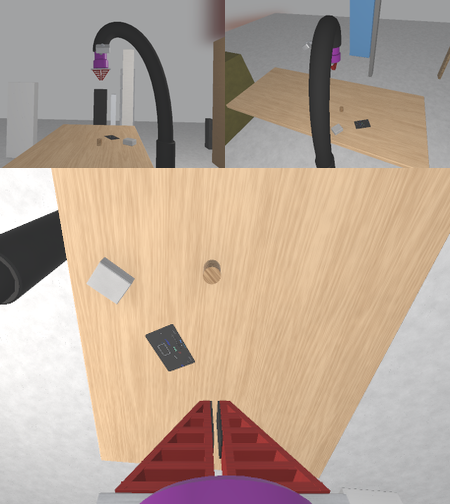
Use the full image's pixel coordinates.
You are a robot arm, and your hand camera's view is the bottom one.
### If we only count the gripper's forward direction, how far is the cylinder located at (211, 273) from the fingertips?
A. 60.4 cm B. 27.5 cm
B

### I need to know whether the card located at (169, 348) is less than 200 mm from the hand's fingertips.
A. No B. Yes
A

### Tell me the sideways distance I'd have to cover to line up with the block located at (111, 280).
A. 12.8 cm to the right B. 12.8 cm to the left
B

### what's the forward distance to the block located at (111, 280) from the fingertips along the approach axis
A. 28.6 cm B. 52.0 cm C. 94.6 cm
A

